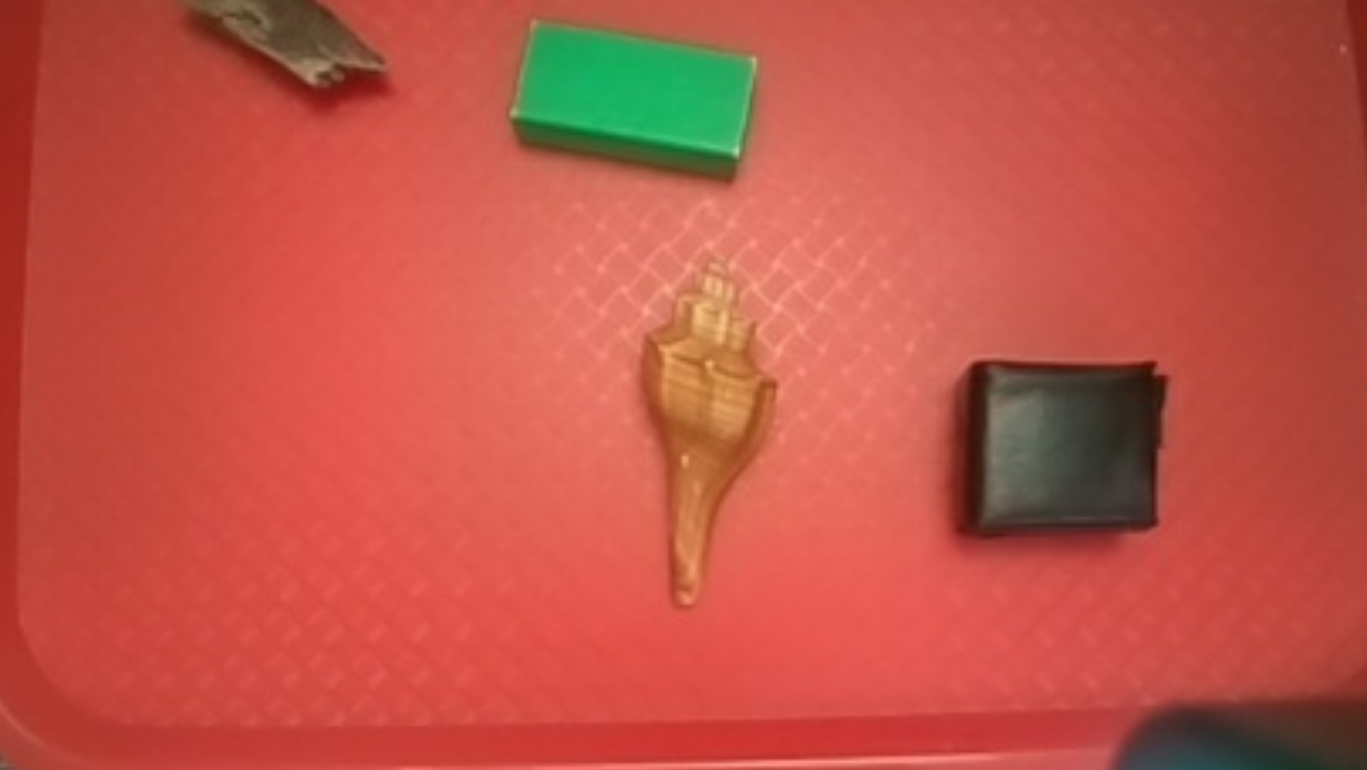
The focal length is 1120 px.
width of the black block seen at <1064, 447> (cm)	4.7
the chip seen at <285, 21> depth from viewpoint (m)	0.290
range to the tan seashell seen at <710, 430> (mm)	275
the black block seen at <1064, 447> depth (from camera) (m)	0.273
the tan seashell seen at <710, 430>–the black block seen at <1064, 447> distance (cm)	8.7
